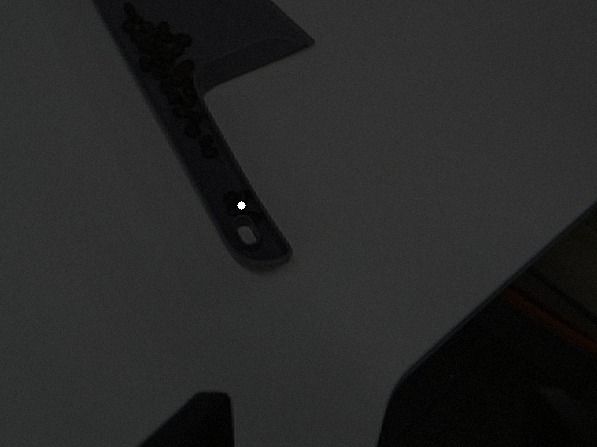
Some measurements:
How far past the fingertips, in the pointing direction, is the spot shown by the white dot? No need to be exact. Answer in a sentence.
In the pointing direction, the distance still to close between the jaws and the spot shown by the white dot is 28 cm.
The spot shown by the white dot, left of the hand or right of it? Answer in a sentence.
From the hand's current position, the spot shown by the white dot is to the left.
